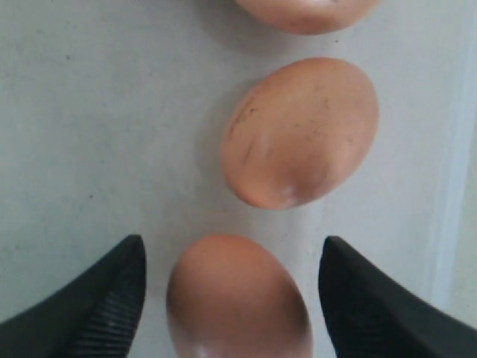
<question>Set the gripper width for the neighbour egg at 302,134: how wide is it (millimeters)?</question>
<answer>55 millimeters, roughly.</answer>
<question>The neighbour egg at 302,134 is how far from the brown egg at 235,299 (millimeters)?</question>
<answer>I get 50 millimeters.</answer>
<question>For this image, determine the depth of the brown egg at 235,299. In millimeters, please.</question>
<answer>Approximately 101 millimeters.</answer>
